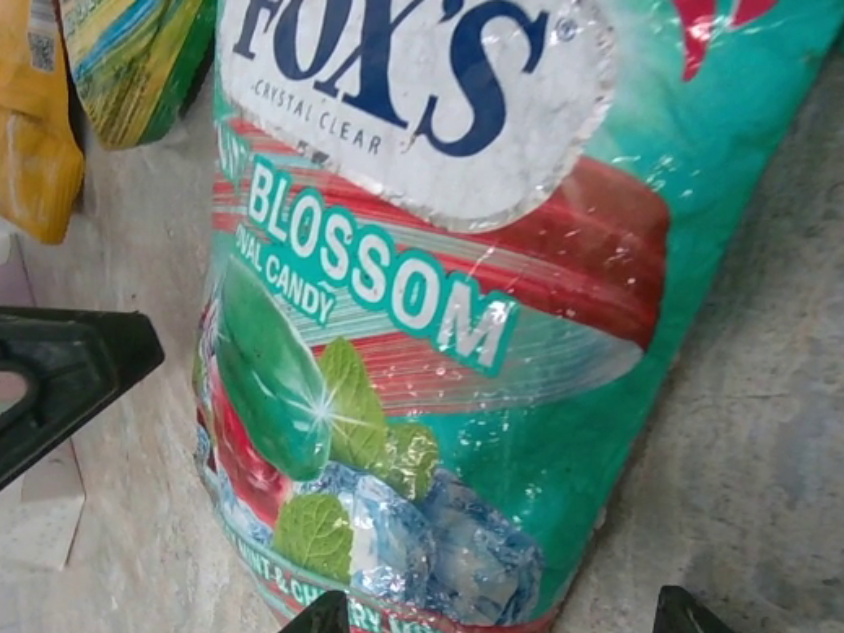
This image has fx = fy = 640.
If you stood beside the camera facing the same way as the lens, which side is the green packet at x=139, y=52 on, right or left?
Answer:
Left.
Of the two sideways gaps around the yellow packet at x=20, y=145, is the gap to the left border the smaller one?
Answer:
Yes.
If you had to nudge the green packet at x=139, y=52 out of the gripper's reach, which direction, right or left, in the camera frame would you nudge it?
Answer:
Left.
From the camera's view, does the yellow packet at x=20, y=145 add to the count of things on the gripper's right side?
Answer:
No.
